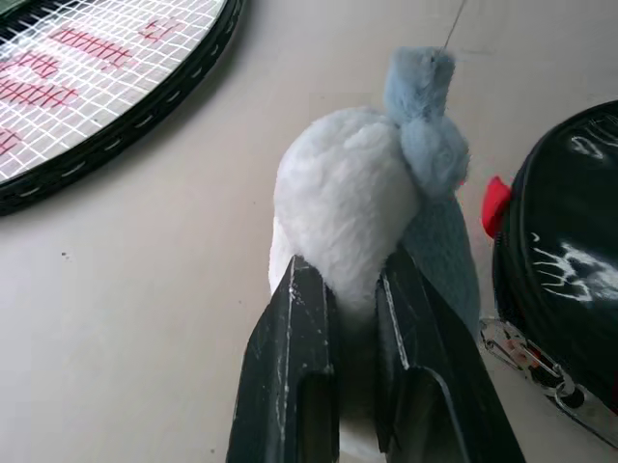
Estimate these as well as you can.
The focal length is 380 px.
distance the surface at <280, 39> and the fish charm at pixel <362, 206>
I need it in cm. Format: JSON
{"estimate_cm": 25.8}
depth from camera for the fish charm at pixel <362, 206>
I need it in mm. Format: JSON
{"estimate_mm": 73}
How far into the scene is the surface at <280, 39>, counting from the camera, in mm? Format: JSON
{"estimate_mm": 284}
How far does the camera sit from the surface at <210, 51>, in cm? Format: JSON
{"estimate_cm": 27.9}
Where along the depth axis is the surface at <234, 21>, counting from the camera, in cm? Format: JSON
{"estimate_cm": 30.3}
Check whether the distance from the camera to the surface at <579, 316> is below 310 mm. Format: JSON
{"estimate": true}
